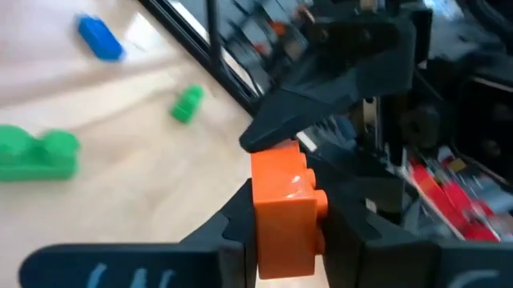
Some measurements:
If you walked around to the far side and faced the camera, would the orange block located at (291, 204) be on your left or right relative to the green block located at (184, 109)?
Left.

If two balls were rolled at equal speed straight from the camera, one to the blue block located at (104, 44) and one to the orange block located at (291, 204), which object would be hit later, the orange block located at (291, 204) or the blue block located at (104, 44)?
The blue block.

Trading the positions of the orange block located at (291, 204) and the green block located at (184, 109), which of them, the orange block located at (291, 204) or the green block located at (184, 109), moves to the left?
The orange block.

